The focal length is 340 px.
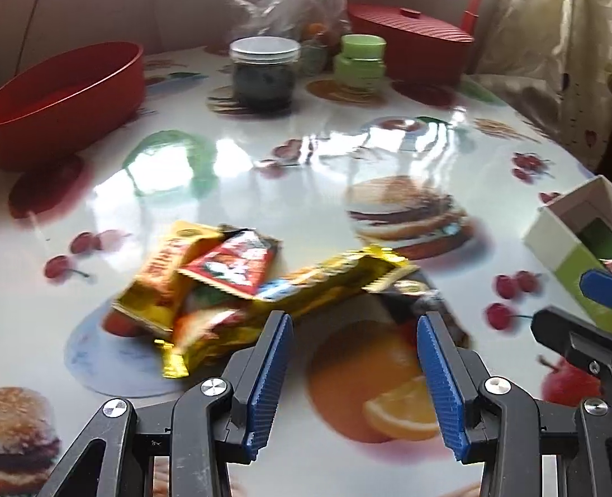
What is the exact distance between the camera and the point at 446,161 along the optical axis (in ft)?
0.950

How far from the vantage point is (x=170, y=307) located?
0.160 meters

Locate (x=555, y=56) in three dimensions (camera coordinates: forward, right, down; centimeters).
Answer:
(52.2, 53.9, -42.9)

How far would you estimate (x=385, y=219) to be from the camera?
0.763 feet

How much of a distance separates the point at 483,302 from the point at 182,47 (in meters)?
0.552

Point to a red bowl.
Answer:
[64,104]

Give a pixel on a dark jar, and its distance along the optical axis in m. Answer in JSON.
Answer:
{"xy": [265, 74], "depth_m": 0.307}

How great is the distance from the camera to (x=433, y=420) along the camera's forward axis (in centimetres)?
14.6

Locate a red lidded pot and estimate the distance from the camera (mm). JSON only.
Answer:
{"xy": [411, 43], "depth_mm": 378}

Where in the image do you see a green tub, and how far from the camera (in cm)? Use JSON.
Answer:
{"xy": [363, 60], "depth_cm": 34.2}

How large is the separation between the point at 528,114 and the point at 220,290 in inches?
28.42

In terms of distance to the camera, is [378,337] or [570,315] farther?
[378,337]

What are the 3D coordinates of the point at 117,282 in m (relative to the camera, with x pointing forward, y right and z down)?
(0.185, -0.115, 0.021)

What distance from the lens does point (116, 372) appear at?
150 millimetres

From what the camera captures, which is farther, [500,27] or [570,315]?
[500,27]

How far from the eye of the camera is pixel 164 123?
29.9 centimetres

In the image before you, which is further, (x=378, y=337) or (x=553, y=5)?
(x=553, y=5)

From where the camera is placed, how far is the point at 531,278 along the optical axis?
0.673 feet

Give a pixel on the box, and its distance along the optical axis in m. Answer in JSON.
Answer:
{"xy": [567, 250], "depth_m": 0.191}

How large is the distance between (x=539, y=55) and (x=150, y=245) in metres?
0.863

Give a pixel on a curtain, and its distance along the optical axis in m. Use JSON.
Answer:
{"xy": [573, 4], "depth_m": 0.411}

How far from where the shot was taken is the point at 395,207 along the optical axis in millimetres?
242

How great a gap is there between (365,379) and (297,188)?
0.144 meters
